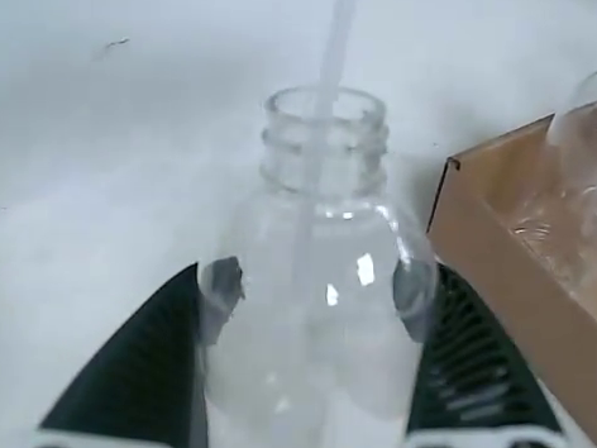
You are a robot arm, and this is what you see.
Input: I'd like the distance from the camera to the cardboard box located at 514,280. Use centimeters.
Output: 19.2
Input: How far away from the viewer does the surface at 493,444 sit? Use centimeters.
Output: 7.9
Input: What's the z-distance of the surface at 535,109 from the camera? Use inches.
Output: 12.0
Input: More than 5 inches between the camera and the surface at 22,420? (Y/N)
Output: Y
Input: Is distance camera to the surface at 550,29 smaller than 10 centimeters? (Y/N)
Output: N
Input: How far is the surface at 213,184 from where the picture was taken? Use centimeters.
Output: 26.3
